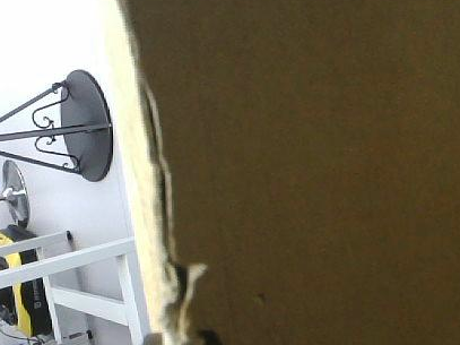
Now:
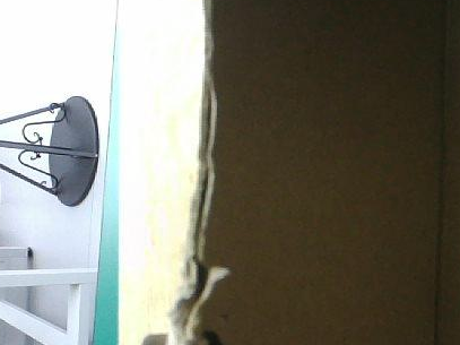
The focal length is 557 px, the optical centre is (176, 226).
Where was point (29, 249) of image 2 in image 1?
[68, 232]
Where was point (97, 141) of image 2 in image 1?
[107, 110]
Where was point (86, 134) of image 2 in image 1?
[94, 106]
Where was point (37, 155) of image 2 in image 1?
[52, 139]
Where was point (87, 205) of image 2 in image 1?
[113, 176]
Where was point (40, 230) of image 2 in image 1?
[73, 211]
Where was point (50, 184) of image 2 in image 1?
[71, 165]
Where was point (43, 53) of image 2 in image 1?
[32, 35]
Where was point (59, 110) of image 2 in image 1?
[62, 89]
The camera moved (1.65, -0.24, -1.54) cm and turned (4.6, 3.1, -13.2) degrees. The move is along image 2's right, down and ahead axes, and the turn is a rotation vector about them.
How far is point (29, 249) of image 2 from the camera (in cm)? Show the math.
Match in image 1: (68, 232)
Lens distortion: small
With the camera's turn undone = (68, 232) rotated by (-4.6, -3.1, 13.2) degrees = (33, 248)
Disparity in x = 33 - 29 = 4 px, too small to triangulate
Depth ≈ 305.3 cm
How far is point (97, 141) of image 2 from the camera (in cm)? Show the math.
Match in image 1: (107, 110)
Lens distortion: small
With the camera's turn undone = (107, 110) rotated by (-4.6, -3.1, 13.2) degrees = (101, 139)
Disparity in x = 101 - 97 = 4 px, too small to triangulate
Depth ≈ 247.7 cm
